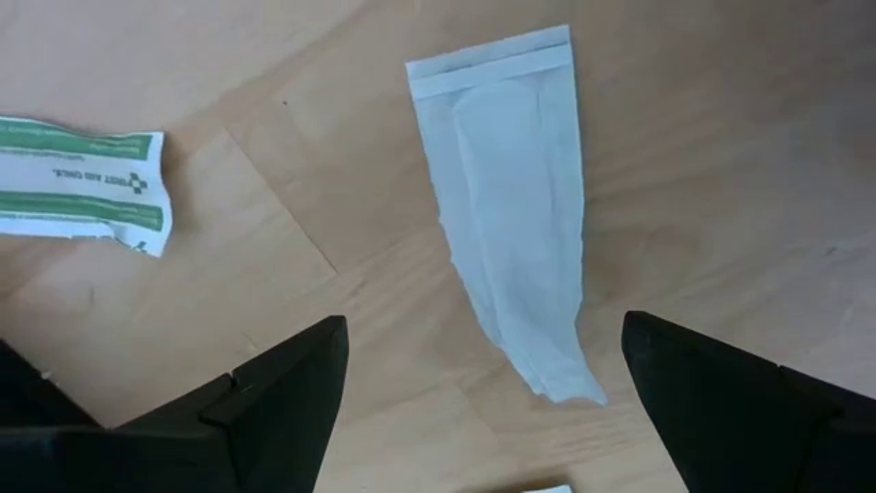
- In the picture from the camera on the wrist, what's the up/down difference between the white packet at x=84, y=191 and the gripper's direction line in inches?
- up: 1.2 in
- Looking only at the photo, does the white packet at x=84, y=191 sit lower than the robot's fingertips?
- no
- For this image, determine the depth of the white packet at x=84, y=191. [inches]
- roughly 4.6 in
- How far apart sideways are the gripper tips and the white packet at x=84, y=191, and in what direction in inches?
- left: 4.1 in
